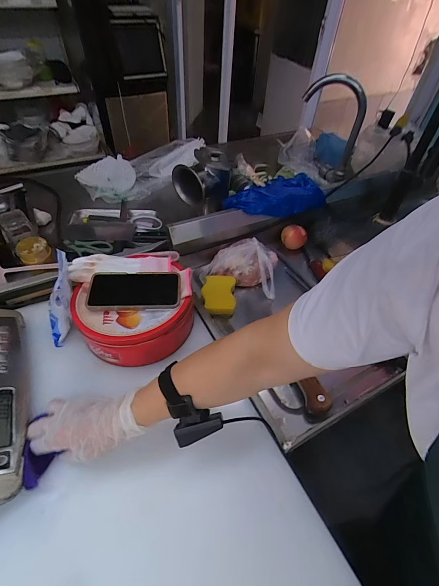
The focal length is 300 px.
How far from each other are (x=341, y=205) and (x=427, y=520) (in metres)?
0.851

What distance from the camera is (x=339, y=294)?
254mm

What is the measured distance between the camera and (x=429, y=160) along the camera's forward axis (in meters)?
0.646

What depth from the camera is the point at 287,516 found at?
0.451m

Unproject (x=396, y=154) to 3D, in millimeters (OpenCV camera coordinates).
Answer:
(563, -440, 946)

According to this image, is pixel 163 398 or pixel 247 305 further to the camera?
pixel 247 305

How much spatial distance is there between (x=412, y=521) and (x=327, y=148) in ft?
4.294

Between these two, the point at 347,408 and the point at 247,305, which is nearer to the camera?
the point at 347,408

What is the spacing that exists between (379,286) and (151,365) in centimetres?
45.7

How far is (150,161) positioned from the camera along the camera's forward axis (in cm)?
113.0

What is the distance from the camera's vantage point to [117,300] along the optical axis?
21.20 inches

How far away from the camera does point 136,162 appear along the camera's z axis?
1.106 metres

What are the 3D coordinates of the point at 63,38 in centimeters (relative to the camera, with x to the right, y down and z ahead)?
(-94.8, -154.7, 181.3)

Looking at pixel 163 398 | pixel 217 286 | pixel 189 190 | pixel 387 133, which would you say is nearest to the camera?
pixel 163 398

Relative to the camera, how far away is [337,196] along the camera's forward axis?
866 millimetres

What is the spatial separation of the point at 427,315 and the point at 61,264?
1.779 feet

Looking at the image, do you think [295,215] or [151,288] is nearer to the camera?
[151,288]

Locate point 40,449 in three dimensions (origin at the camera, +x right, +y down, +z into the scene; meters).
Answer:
(-0.261, 0.228, 0.434)

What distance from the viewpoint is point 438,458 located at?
227mm

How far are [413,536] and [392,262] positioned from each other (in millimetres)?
880

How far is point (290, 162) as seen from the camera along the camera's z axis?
4.279 ft

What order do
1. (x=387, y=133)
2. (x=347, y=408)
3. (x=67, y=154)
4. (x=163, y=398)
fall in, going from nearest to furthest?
(x=163, y=398)
(x=347, y=408)
(x=387, y=133)
(x=67, y=154)

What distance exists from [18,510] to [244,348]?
401 millimetres
